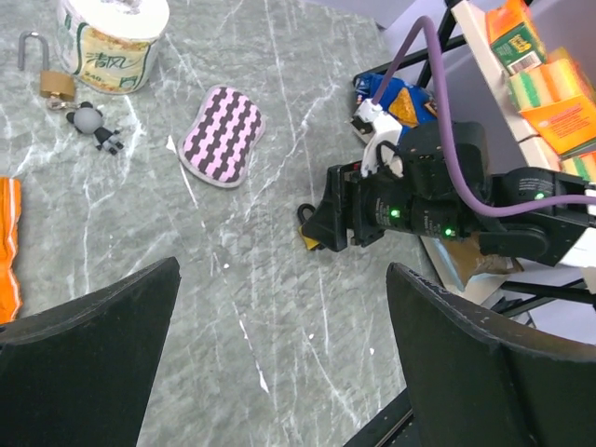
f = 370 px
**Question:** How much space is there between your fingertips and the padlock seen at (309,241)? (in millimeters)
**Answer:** ~353 millimeters

